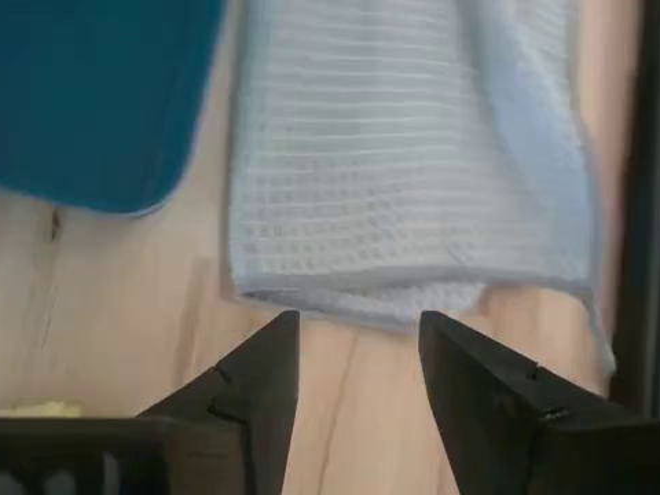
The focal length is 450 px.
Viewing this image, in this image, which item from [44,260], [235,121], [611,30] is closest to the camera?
[44,260]

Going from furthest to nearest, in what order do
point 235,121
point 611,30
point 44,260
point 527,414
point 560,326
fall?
1. point 611,30
2. point 560,326
3. point 235,121
4. point 44,260
5. point 527,414

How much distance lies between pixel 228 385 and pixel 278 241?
133 millimetres

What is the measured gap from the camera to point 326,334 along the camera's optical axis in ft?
0.660

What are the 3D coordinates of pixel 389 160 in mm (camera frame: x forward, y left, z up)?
(221, -29, 43)

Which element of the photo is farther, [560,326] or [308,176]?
[560,326]

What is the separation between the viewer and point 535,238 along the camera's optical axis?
0.253m

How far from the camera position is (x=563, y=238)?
0.261 metres

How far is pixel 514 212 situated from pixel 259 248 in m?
0.145

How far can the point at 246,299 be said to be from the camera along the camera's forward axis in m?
0.190

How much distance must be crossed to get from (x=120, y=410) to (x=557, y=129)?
0.272m

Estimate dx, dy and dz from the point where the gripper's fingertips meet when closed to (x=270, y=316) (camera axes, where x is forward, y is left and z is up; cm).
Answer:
(8.4, 3.5, -1.1)

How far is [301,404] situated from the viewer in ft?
0.638

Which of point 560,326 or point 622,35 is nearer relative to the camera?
point 560,326

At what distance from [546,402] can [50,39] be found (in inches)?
7.93

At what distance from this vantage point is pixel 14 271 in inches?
6.23

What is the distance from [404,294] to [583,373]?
12.8 cm

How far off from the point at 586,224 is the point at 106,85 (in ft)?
0.872

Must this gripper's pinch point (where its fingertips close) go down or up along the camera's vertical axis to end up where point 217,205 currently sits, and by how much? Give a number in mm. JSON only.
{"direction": "up", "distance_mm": 37}

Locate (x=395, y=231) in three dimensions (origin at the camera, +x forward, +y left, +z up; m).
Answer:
(0.219, -0.032, 0.008)

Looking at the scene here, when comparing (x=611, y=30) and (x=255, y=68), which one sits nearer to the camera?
(x=255, y=68)

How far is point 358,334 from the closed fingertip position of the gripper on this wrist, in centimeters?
10.0

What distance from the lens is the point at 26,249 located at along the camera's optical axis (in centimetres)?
16.0

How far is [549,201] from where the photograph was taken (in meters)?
0.259

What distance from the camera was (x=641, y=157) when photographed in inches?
11.13

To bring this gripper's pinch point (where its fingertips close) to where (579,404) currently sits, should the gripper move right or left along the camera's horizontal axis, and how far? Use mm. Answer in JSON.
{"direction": "right", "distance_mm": 26}

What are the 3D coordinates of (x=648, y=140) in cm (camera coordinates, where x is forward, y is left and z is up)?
(28.2, -20.0, 6.7)
